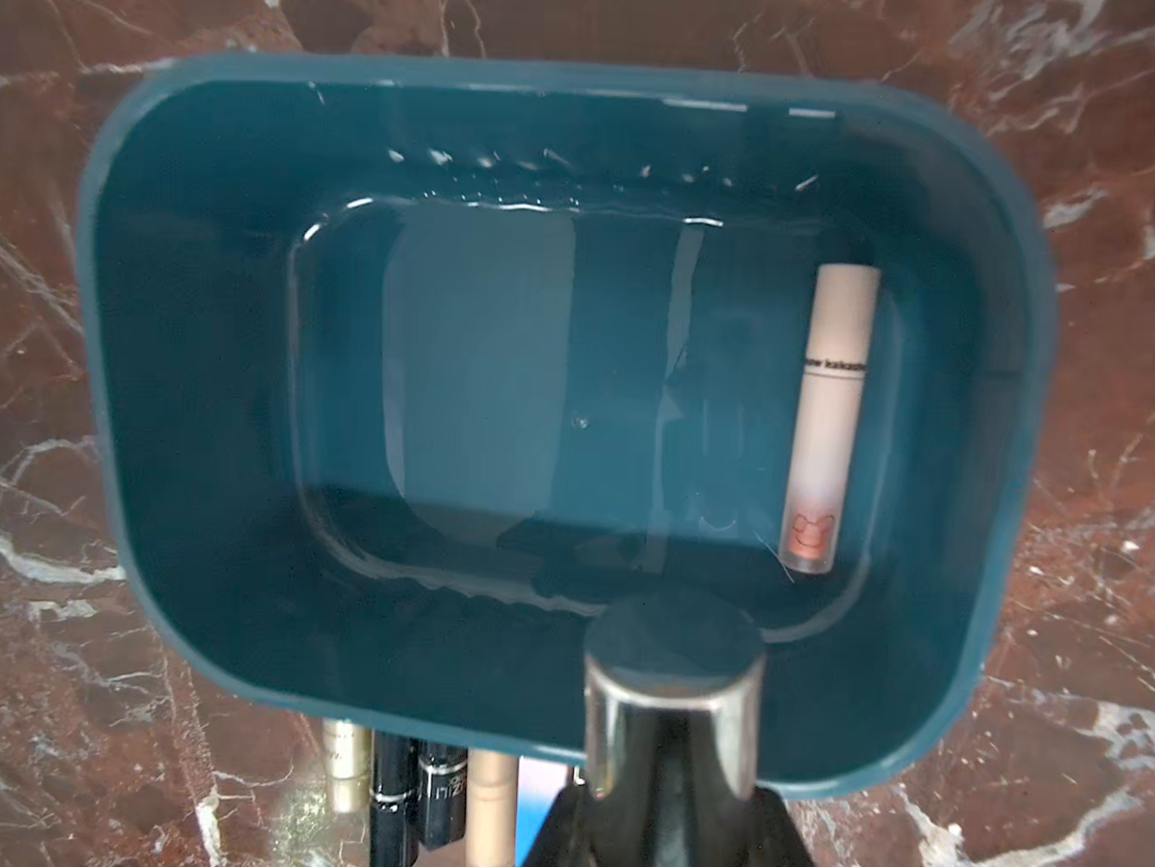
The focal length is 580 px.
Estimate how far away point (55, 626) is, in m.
0.27
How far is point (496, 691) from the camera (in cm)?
18.6
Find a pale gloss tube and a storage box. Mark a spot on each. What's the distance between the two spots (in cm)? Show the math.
Pale gloss tube: pixel (833, 404), depth ≈ 18.1 cm
Storage box: pixel (194, 458), depth ≈ 18.8 cm
Difference in the image plane ≈ 20.6 cm
Depth difference = 18.8 - 18.1 = 0.7 cm
Distance = √(difference in the image plane² + depth difference²) = √(20.6² + 0.7²) = 20.6 cm
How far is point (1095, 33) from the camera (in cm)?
17.0
